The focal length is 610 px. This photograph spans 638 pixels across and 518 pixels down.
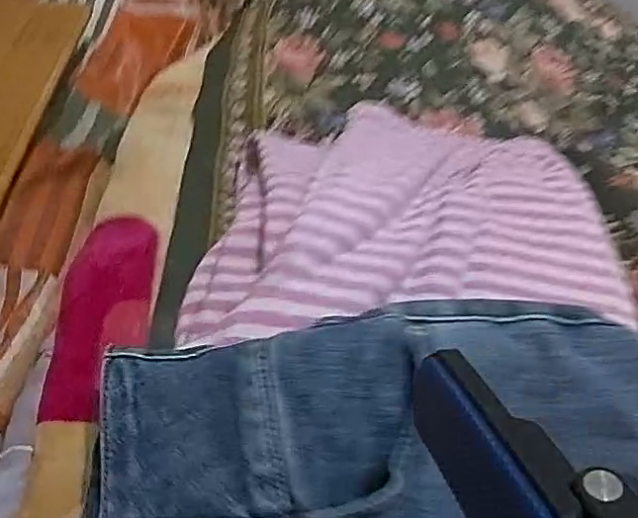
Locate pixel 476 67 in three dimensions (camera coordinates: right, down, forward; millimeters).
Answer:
(155, -173, 543)

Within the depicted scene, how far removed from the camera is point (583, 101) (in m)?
0.540

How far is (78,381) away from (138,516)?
0.389 ft

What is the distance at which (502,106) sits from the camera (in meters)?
0.526

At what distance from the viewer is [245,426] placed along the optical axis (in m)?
0.223

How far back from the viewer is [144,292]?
1.113ft

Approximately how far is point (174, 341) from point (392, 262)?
0.122m

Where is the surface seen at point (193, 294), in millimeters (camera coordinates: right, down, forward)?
(-69, 20, 332)

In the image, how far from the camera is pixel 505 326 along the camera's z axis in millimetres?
262

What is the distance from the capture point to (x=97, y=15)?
2.201 feet

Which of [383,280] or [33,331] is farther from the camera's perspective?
[33,331]

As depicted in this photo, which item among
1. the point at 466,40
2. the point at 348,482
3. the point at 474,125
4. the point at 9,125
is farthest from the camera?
the point at 466,40

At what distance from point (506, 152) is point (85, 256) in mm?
308

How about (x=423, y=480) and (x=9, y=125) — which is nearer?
(x=423, y=480)

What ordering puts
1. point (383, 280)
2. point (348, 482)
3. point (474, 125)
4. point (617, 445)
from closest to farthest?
1. point (348, 482)
2. point (617, 445)
3. point (383, 280)
4. point (474, 125)

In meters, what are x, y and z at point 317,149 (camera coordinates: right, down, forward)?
(-0.001, -0.074, 0.410)

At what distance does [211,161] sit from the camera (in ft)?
1.503

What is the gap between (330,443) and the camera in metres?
0.225

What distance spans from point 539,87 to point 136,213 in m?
0.399

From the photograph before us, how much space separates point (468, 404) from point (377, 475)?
0.420 feet

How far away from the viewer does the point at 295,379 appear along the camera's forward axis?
237 millimetres

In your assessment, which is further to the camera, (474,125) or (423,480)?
(474,125)

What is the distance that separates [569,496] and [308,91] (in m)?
0.467
